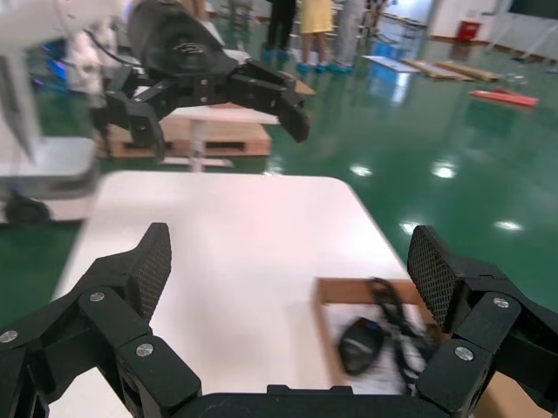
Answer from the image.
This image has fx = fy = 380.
To grasp the mouse, the gripper must open about 5.5 cm.
The distance from the camera to the mouse is 49.6 cm.
